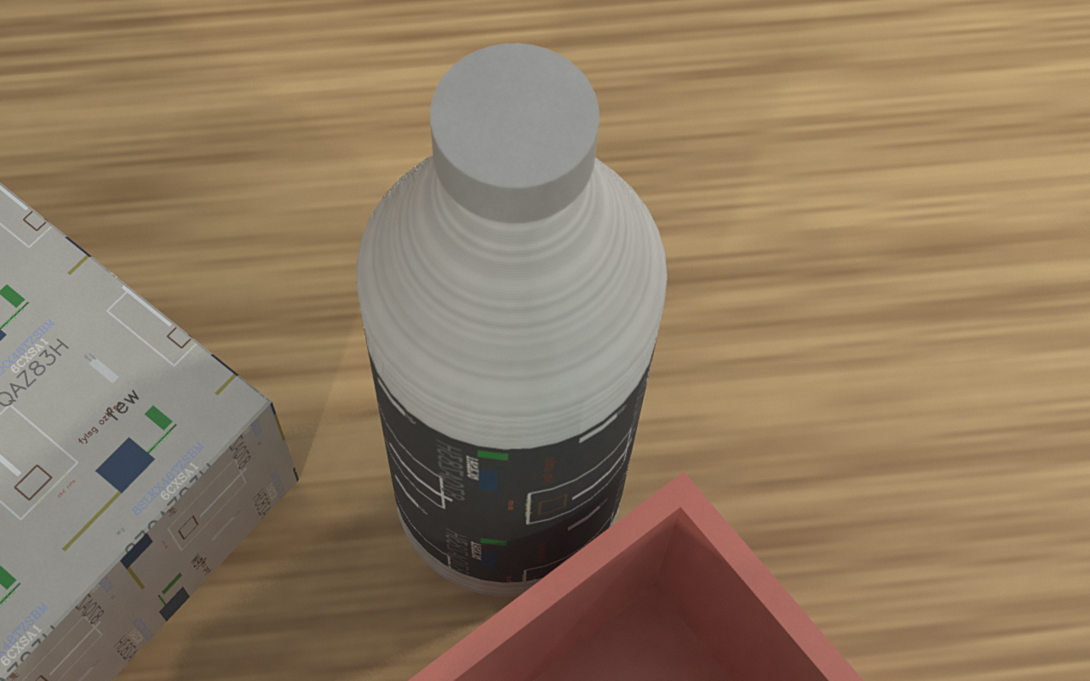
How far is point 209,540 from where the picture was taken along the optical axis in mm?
438

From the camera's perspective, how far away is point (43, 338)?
0.417m

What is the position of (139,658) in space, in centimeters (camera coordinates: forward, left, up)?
(44.6, 11.3, -8.9)

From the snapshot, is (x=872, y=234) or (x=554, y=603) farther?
(x=872, y=234)

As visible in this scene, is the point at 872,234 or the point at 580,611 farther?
the point at 872,234

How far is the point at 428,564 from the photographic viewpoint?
458 millimetres

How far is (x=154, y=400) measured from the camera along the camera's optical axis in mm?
411

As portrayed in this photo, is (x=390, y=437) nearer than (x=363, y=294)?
No

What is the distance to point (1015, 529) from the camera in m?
0.469

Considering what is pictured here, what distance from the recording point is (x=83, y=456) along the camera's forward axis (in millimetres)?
404

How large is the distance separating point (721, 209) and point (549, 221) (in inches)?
8.66

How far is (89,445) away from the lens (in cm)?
40.5

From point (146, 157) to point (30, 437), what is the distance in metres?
0.135

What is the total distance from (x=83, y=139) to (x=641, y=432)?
202 millimetres

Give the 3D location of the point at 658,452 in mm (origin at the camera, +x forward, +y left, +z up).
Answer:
(475, -34, -33)

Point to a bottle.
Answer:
[510, 323]

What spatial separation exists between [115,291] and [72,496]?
0.187 feet

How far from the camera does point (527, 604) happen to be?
14.92 inches
